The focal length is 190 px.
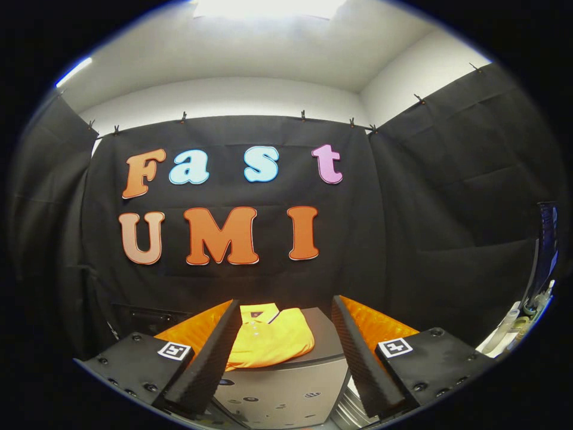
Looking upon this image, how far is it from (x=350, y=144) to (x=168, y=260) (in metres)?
1.492

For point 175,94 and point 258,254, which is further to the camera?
point 175,94

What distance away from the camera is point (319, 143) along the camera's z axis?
1.256m

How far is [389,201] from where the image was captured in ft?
3.797

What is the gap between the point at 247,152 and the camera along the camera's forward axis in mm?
1128

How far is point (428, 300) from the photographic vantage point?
75.3 cm

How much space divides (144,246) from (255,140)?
102.1 centimetres

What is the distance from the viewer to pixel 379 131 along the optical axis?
1.229m

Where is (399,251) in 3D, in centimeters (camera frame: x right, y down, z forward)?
(71.5, 25.9, 104.5)

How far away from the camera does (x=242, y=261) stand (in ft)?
3.178

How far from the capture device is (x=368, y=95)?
5.382ft

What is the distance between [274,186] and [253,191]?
0.128 m

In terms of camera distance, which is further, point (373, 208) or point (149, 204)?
point (373, 208)

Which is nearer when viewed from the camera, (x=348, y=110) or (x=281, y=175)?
(x=281, y=175)

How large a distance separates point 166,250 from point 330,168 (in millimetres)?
1146

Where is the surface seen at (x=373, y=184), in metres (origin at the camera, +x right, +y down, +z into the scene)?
(0.613, -0.250, 1.238)

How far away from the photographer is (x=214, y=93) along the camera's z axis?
142.0 centimetres
